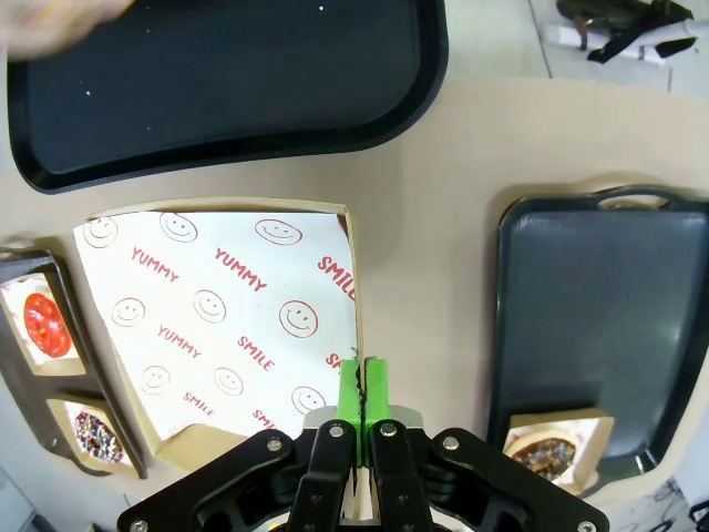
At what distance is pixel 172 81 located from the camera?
0.314 m

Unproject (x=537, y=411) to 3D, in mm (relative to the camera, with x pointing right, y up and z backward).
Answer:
(205, -157, -414)

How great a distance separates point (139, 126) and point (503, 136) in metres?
0.340

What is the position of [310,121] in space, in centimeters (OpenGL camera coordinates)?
(-4.1, 13.0, -32.2)

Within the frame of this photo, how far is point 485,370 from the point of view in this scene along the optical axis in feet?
1.325

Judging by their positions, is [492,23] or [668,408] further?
[492,23]

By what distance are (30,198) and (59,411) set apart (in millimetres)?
324

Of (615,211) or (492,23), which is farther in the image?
(492,23)

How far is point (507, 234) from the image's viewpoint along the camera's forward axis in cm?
33.8

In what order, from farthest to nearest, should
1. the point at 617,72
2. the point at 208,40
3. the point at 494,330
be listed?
1. the point at 617,72
2. the point at 494,330
3. the point at 208,40

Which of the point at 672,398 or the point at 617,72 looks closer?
the point at 672,398

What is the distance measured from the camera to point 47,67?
309mm

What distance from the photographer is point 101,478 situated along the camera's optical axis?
0.579 m

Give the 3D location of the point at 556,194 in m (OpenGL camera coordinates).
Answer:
(0.178, 0.073, -0.330)

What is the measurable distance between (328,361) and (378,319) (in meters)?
0.231

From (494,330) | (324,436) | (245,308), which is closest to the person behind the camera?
(324,436)

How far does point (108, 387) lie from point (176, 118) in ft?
1.233

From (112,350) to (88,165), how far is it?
9.37 inches

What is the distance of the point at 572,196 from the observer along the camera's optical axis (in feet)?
1.006

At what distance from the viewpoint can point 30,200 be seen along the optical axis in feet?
1.249

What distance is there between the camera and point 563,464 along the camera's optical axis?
0.403 m

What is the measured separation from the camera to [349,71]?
0.994ft

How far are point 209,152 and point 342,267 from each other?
256 millimetres
